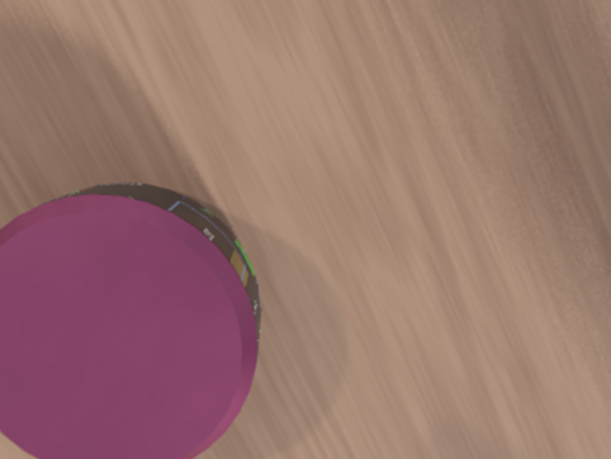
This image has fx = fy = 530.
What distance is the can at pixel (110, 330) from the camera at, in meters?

0.142 m

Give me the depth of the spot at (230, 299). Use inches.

5.6 in

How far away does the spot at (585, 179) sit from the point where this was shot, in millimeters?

175 mm

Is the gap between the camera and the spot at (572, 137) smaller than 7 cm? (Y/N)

N

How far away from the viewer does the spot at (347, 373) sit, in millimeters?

186 mm

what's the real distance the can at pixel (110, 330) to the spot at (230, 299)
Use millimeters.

34 mm

